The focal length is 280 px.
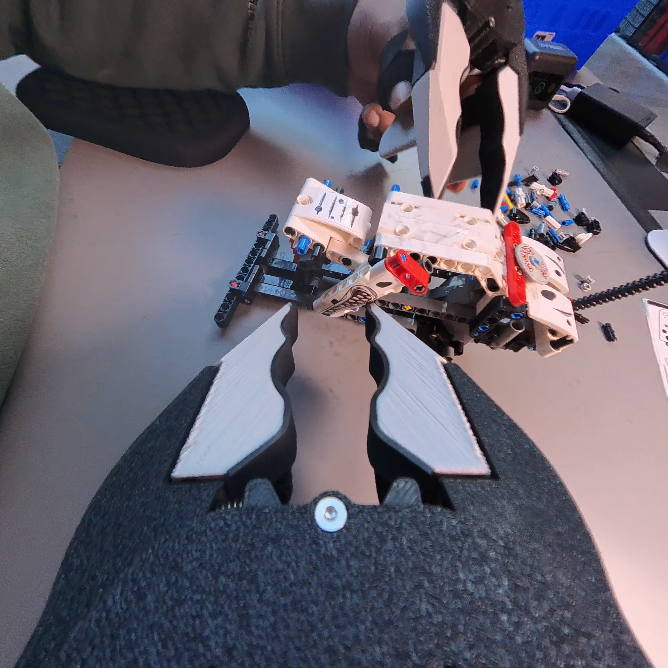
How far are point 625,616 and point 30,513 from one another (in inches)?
11.98

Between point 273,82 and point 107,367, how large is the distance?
0.263 metres

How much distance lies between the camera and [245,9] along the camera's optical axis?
20.3 cm

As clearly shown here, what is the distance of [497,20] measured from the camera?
16.8 centimetres

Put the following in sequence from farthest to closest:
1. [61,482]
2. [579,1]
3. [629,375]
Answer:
[579,1] → [629,375] → [61,482]

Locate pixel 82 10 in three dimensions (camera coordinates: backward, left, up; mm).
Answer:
(-201, 180, 232)

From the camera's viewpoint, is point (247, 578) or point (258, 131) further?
point (258, 131)

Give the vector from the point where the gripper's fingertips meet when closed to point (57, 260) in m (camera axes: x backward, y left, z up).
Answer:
(-0.037, 0.187, 0.035)

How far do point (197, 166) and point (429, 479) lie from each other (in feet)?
0.972

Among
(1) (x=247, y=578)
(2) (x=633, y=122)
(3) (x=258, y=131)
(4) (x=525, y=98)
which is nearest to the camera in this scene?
(1) (x=247, y=578)

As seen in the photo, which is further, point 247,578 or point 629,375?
point 629,375

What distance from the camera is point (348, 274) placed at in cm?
18.2

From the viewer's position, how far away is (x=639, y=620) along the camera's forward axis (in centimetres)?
14.9

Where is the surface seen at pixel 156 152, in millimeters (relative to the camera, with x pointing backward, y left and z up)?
(-238, 151, 154)

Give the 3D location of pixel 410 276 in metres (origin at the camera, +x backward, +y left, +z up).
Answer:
(-0.124, -0.034, 0.025)

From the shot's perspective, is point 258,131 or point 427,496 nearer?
point 427,496

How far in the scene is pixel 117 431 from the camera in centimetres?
15.1

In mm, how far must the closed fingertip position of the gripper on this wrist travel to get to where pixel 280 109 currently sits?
290

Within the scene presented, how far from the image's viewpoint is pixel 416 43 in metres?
0.156

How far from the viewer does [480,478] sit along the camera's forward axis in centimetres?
6.2

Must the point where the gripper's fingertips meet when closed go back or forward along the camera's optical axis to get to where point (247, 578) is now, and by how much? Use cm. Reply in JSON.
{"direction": "back", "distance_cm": 10.9}

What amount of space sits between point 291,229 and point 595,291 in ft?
0.951

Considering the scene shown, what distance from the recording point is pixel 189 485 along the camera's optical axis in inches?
2.37

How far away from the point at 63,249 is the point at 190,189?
10.1 centimetres

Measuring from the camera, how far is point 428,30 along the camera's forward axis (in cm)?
14.4

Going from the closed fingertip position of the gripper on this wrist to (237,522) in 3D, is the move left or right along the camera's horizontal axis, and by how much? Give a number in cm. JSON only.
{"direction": "left", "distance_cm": 1.7}

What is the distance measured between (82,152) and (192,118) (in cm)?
9.5
